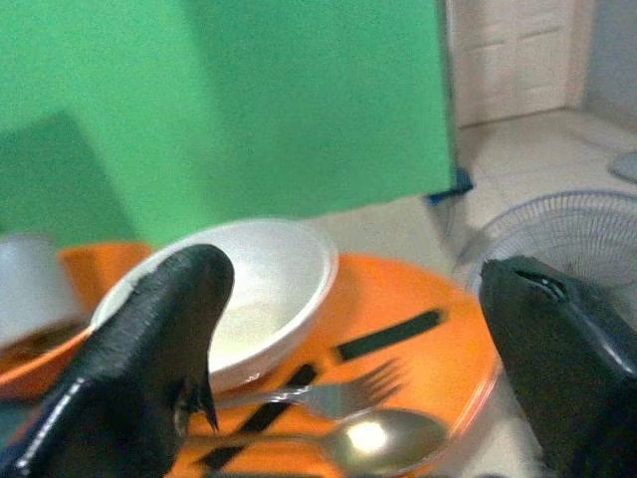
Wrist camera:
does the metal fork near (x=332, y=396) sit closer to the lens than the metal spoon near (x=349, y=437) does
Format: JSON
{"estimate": false}
